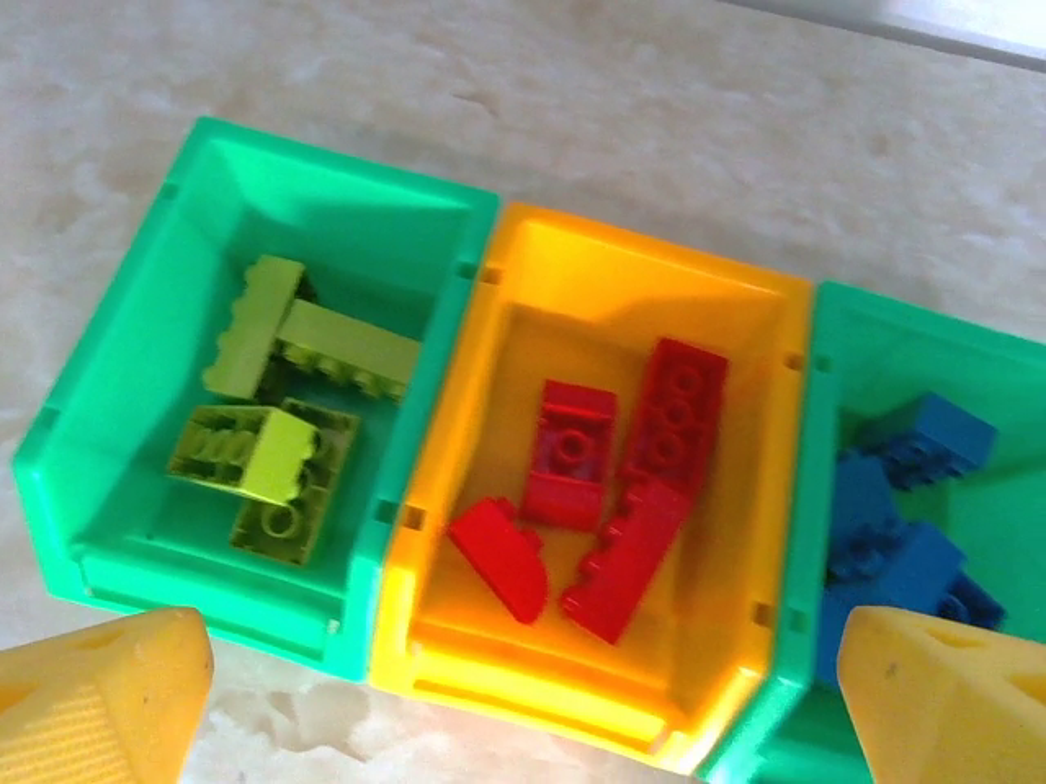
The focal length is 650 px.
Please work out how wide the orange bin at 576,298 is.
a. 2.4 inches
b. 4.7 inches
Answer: b. 4.7 inches
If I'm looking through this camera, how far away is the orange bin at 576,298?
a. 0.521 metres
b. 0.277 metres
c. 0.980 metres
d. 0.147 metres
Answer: b. 0.277 metres
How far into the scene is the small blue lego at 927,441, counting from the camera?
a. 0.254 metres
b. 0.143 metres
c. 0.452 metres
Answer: a. 0.254 metres
